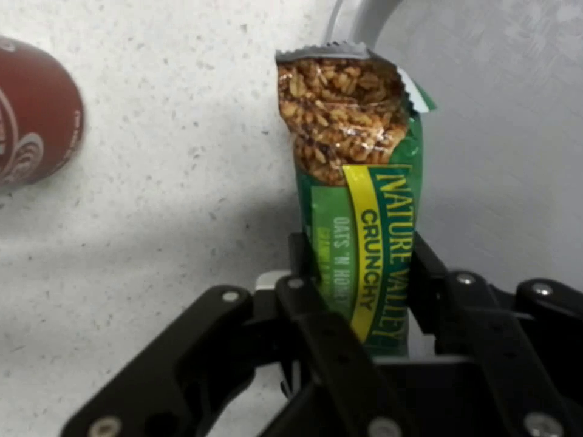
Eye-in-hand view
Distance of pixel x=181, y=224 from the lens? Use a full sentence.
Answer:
The range from the camera to pixel x=181, y=224 is 19.8 cm.
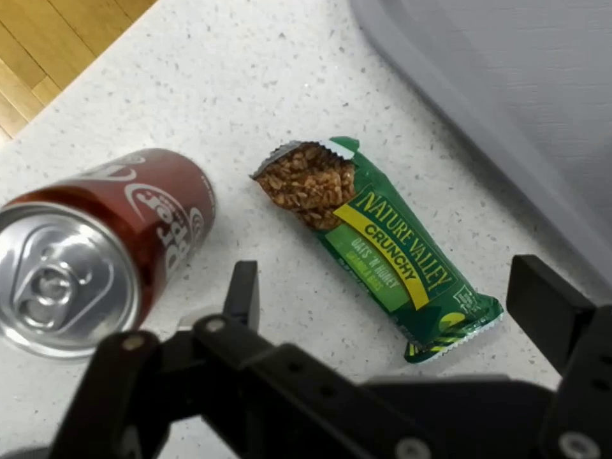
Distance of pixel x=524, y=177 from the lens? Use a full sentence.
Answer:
The range from the camera to pixel x=524, y=177 is 21.1 cm.
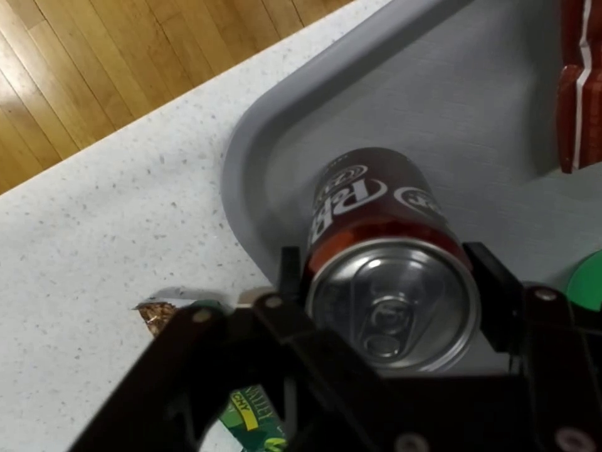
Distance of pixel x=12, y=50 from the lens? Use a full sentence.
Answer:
The range from the camera to pixel x=12, y=50 is 108.1 cm.
